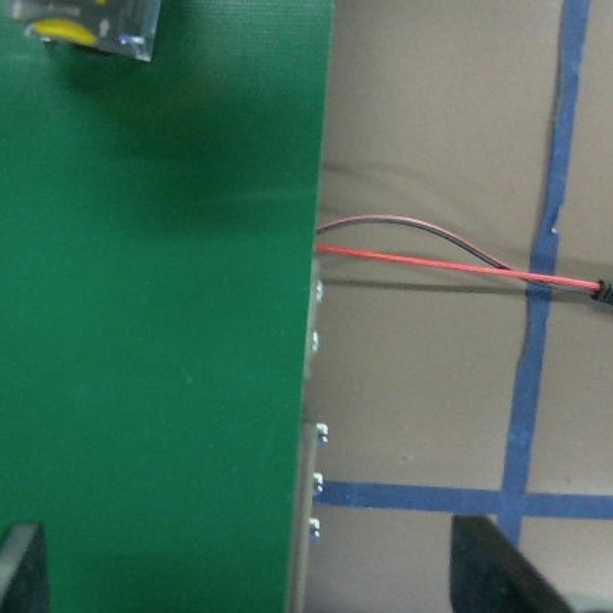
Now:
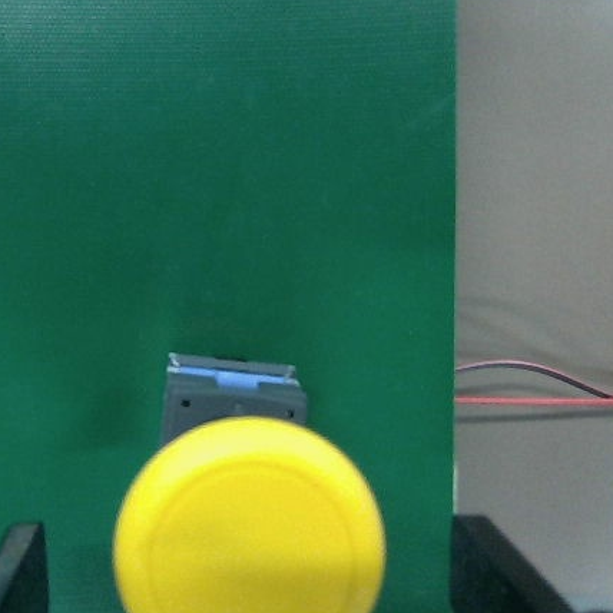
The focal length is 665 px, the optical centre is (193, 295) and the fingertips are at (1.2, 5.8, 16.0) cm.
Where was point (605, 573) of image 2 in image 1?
[491, 449]
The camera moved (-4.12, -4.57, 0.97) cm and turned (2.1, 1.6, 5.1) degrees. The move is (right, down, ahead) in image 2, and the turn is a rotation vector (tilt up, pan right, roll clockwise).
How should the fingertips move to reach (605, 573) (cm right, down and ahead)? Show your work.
Match in image 1: (491, 449)
Lens distortion: small
Corrected for the turn = (491, 449) rotated by (-2.1, -1.6, -5.1) degrees = (485, 447)
Disparity in y = 447 - 573 = -126 px
Pixels from centre = 447 - 295 = 152 px
Depth = (focal length × move down - pixels from centre × move ahead) / disparity = (665 × (-4.57) - 152 × 0.97) / (-126) = (-3039.05 - 147.44) / (-126) = -3186.49 / (-126) = 25.3 cm
Right of the camera = (x - centre x) × depth / focal length = (605 - 193) × 25.3 / 665 = 15.7 cm
Down from the camera = (y - centre y) × depth / focal length = (573 - 295) × 25.3 / 665 = 10.6 cm
From the fingertips = (right, down, depth) - fingertips = (15.7, 10.6, 25.3) - (1.2, 5.8, 16.0) = (14.5, 4.8, 9.3) cm
Between the fingers? no
